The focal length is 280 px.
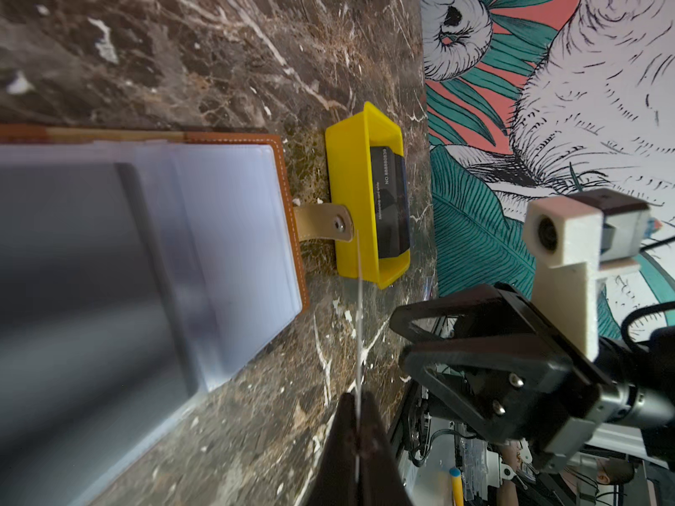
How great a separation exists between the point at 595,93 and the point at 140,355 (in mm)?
775

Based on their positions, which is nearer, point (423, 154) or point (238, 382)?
point (238, 382)

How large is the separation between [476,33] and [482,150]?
9.27 inches

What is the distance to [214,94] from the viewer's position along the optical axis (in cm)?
14.0

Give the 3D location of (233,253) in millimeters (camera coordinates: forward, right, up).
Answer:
(138, -49, 0)

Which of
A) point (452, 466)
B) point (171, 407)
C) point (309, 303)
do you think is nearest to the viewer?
point (171, 407)

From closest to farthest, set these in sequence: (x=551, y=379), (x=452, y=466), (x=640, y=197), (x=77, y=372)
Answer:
1. (x=77, y=372)
2. (x=551, y=379)
3. (x=640, y=197)
4. (x=452, y=466)

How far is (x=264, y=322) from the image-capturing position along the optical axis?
0.154m

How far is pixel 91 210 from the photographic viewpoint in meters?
0.090

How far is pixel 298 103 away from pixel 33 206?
0.515ft

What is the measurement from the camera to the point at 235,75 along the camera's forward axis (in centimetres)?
15.2

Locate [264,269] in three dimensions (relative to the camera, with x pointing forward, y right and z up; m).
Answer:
(0.155, -0.038, -0.008)

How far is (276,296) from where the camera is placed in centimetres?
16.2

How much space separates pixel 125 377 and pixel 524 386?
0.182 m

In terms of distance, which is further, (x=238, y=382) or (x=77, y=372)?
(x=238, y=382)

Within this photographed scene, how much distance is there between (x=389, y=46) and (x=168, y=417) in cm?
44.2

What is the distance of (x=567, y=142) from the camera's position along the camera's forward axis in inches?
21.58

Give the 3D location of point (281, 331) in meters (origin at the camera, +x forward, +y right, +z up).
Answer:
(0.180, -0.034, -0.045)

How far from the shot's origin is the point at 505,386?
0.160m

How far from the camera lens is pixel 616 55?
490mm

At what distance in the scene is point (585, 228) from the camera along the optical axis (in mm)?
133

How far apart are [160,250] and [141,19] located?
0.085 m

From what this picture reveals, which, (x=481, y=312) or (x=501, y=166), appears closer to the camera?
(x=481, y=312)
